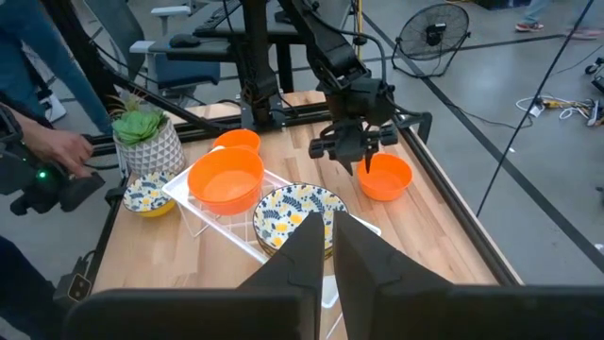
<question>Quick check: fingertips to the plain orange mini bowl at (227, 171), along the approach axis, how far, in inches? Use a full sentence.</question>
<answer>Counting only the direction the gripper points, the plain orange mini bowl at (227, 171) is ahead of the jaw tips by 15.8 inches.</answer>
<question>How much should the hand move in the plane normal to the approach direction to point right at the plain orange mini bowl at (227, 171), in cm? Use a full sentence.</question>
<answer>To center the plain orange mini bowl at (227, 171) on the tool axis, the gripper moves 13.4 centimetres to the left and 13.0 centimetres down.</answer>
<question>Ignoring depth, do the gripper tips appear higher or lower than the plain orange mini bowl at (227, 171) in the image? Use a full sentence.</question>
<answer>In the image, the gripper tips appear lower than the plain orange mini bowl at (227, 171).</answer>
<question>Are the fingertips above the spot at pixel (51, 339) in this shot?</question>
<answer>Yes.</answer>
